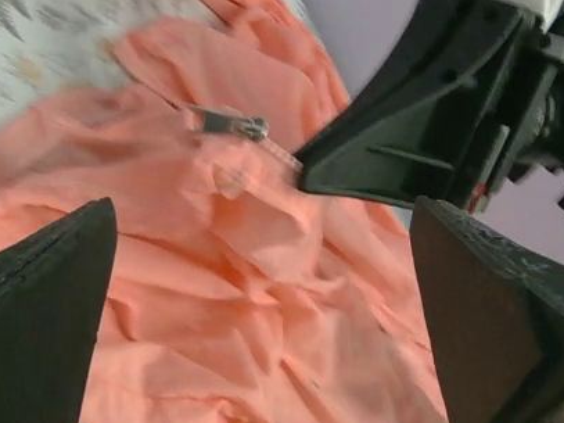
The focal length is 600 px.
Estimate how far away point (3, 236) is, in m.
0.247
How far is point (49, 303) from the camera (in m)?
0.103
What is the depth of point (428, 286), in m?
0.133
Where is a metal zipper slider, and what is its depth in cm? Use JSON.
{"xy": [219, 124], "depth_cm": 22.9}
